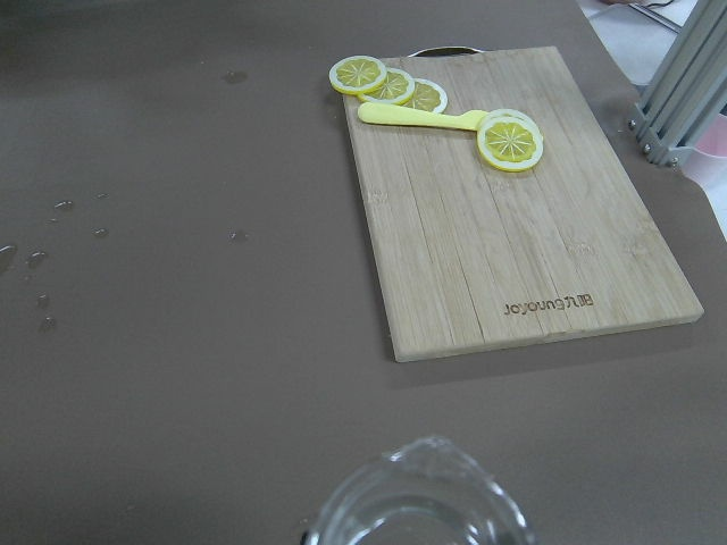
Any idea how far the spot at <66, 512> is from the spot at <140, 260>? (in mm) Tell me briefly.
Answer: The estimated distance from the spot at <140, 260> to the spot at <66, 512> is 188 mm.
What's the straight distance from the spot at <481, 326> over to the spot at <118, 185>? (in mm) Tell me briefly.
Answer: The spot at <481, 326> and the spot at <118, 185> sit about 335 mm from each other.
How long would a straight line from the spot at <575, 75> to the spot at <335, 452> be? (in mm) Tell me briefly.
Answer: The distance from the spot at <575, 75> to the spot at <335, 452> is 469 mm.
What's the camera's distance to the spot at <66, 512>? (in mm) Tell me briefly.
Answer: The spot at <66, 512> has a depth from the camera of 325 mm.
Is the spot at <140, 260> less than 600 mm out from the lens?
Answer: yes
